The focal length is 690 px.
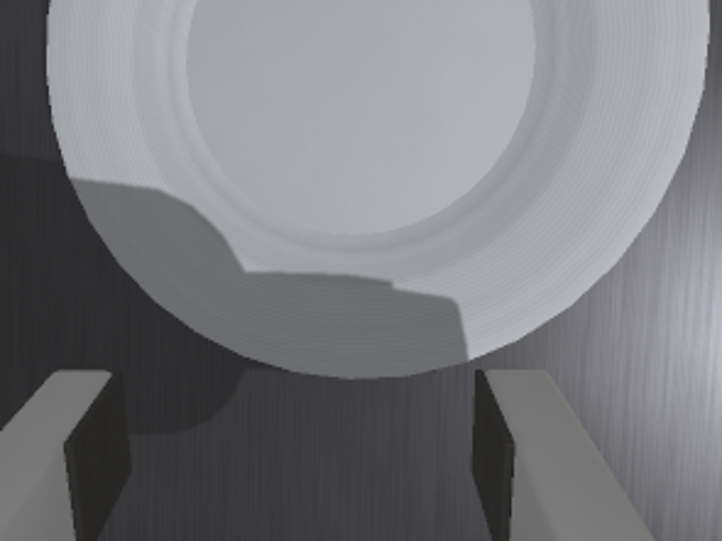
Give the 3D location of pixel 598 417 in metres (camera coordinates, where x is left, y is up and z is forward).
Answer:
(-0.063, -0.038, 0.188)

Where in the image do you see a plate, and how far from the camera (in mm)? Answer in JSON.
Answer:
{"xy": [378, 52], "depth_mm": 182}

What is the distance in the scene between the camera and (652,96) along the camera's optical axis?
6.41 inches

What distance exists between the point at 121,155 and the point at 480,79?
0.101m

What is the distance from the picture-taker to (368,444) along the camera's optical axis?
20.0 cm

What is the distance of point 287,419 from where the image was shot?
0.666 ft

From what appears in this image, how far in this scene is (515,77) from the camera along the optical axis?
0.580ft

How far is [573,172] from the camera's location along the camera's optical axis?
171mm

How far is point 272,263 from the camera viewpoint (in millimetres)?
188

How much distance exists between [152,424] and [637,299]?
0.144 meters

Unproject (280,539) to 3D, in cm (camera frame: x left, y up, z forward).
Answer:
(2.4, -8.0, 20.8)

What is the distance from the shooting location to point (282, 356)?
184 millimetres

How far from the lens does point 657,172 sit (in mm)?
163
